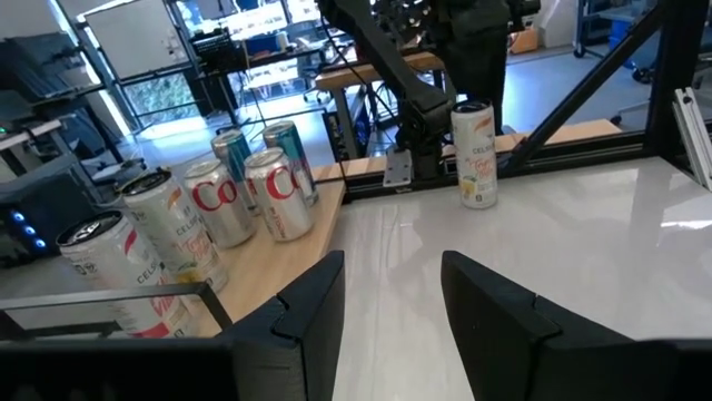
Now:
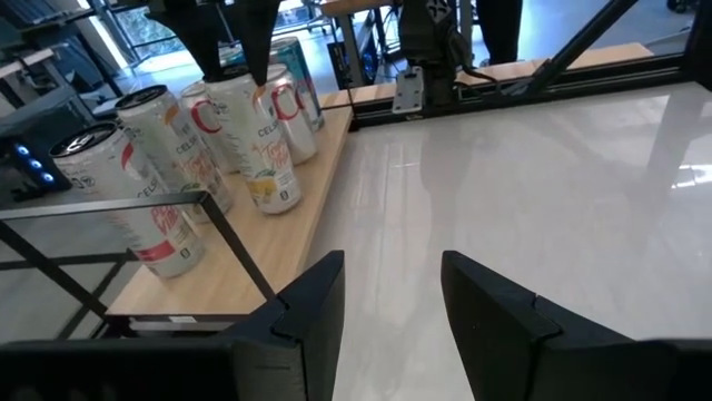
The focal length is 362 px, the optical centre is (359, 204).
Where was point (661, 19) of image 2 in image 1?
[629, 89]
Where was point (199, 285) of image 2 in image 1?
hidden
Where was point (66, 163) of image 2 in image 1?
[71, 251]
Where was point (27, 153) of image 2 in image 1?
[22, 219]
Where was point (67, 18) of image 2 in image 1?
[78, 92]
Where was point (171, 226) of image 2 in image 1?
[167, 307]
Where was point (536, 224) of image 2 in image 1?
hidden
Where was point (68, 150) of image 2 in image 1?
[75, 238]
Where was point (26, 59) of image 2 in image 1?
[33, 130]
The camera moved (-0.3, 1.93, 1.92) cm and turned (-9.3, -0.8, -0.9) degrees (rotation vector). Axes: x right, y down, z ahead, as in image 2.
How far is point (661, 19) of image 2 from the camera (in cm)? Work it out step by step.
Match in image 1: (629, 89)
Lens distortion: small
With the camera's turn undone = (629, 89) rotated by (9.3, 0.8, 0.9) degrees = (658, 23)
Parallax in y = 23 - 19 = 4 px, too small to triangulate
Estimated depth ~ 228.9 cm
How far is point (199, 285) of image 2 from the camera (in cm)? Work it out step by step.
Match in image 1: hidden, so can't triangulate
Estimated depth ~ 36.0 cm
